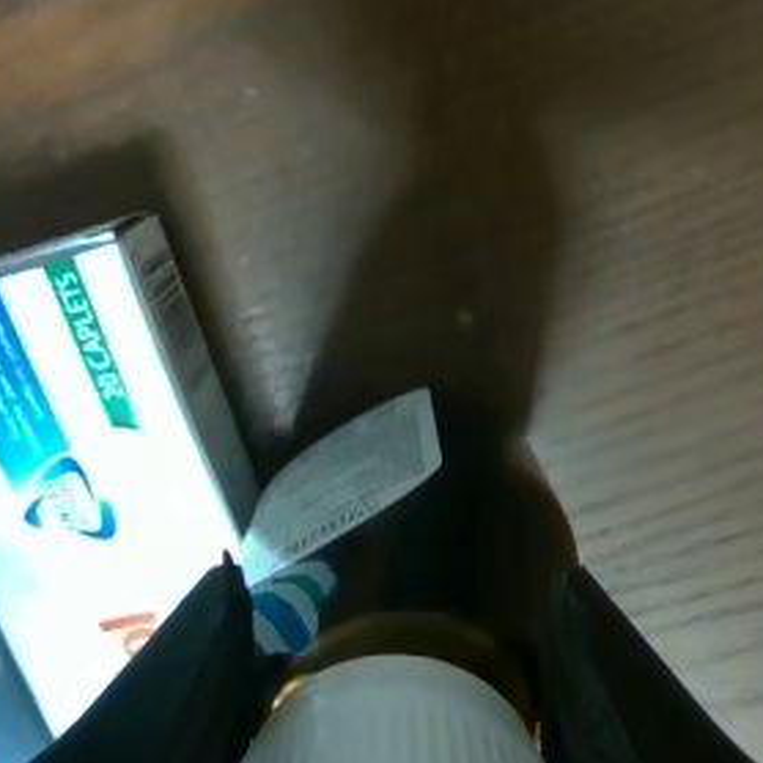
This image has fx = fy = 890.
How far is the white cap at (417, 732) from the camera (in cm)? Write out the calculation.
True size ≈ 2.4 cm
Endpoints: (259, 732), (528, 732)
Apparent size = 528 − 259 = 269 px
Distance from the camera = focal length × true size / apparent size = 890 × 2.4 / 269 = 7.9 cm
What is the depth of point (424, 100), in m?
0.157
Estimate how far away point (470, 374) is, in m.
0.172
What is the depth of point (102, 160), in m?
0.164
